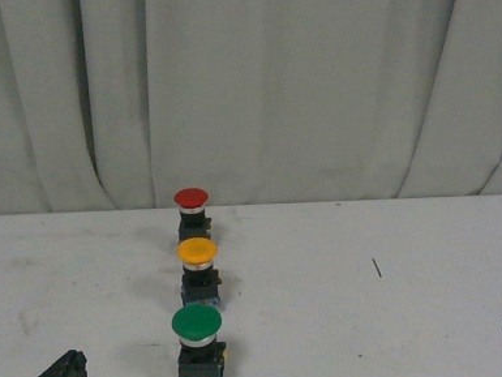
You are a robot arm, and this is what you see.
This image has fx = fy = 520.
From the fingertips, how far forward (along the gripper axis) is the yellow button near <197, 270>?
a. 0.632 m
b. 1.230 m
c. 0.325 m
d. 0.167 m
c
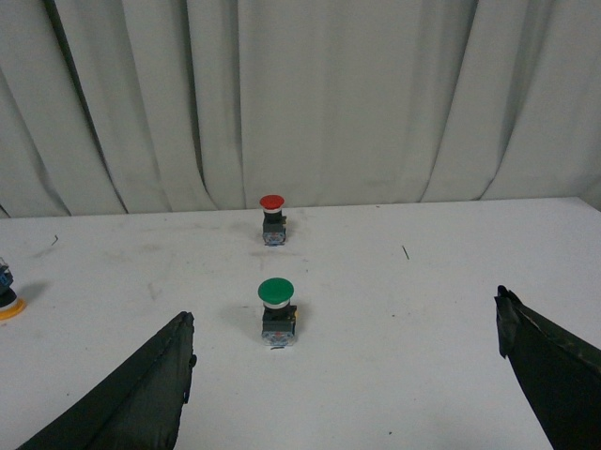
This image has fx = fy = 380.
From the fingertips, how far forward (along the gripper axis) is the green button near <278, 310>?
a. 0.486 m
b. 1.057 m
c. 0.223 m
c
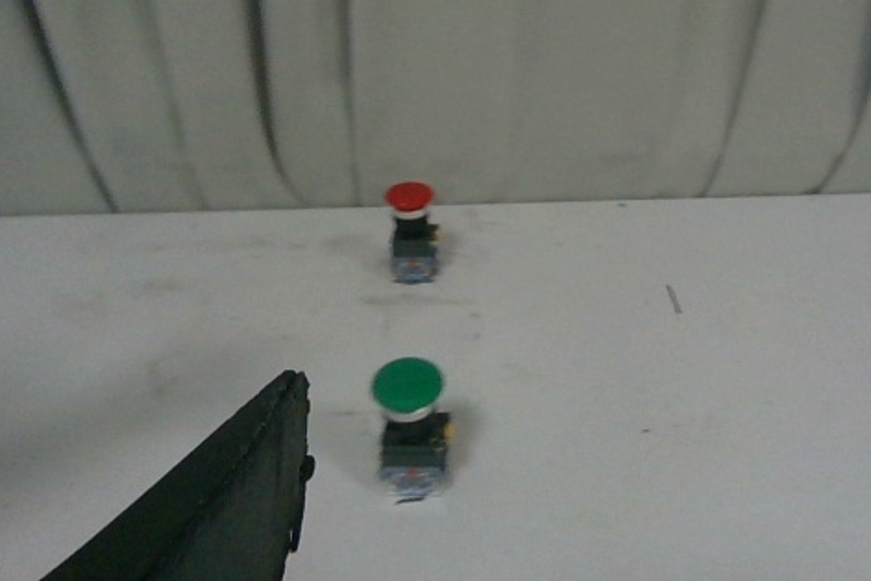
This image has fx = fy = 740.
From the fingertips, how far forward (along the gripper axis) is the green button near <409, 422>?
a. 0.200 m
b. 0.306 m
a
